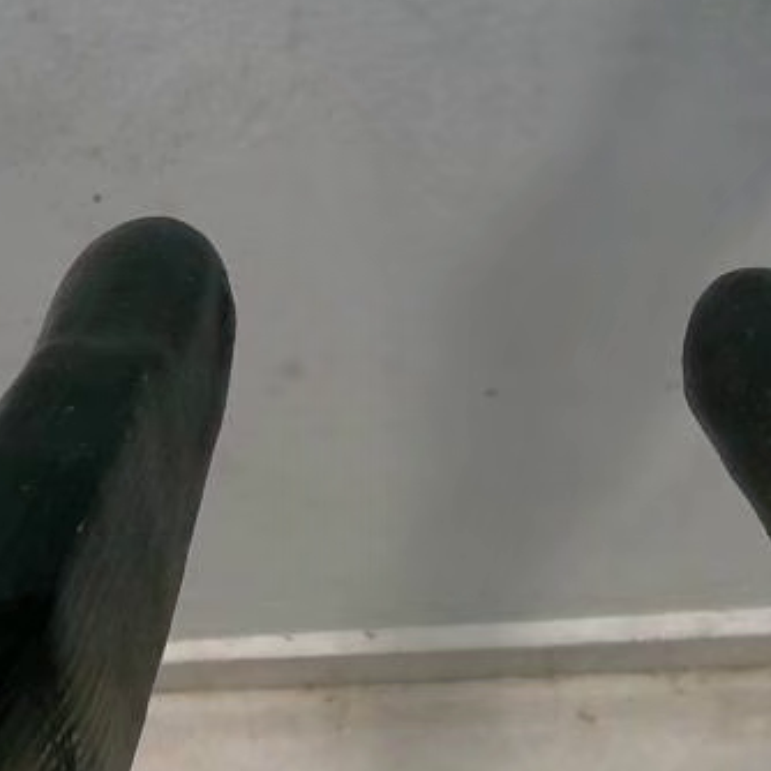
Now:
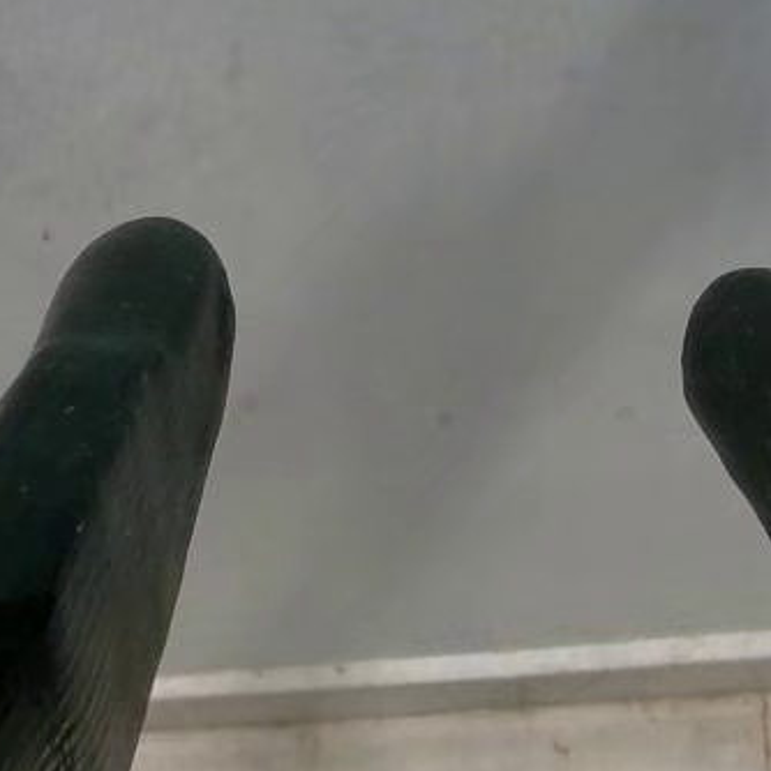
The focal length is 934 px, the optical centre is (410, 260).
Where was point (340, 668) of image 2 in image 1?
[370, 634]
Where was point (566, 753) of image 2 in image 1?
[592, 721]
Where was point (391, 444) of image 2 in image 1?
[434, 416]
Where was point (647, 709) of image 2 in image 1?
[674, 680]
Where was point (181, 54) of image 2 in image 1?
[241, 19]
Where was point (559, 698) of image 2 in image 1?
[587, 667]
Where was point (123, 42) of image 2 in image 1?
[182, 6]
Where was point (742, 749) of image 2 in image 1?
[768, 720]
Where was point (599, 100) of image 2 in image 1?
[667, 72]
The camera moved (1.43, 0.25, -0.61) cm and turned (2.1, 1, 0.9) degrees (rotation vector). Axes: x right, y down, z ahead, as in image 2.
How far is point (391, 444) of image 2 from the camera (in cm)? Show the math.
Same point in image 1: (434, 416)
Lens distortion: small
Corrected for the turn = (434, 416) rotated by (-2.1, -1, -0.9) degrees = (421, 451)
Shift in x = 421 - 391 = 30 px
Pixels from centre = 421 - 410 = 11 px
Depth = (focal length * move right - pixels from centre * move ahead) / shift = (934 * 1.43 - 11 * (-0.61)) / 30 = (1335.62 - (-6.71)) / 30 = 1342.33 / 30 = 44.7 cm
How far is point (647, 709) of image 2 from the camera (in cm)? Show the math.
Same point in image 1: (674, 680)
Lens distortion: small
Corrected for the turn = (674, 680) rotated by (-2.1, -1, -0.9) degrees = (668, 716)
Shift in x = 668 - 647 = 21 px
Pixels from centre = 668 - 410 = 258 px
Depth = (focal length * move right - pixels from centre * move ahead) / shift = (934 * 1.43 - 258 * (-0.61)) / 21 = (1335.62 - (-157.38)) / 21 = 1493 / 21 = 71.1 cm
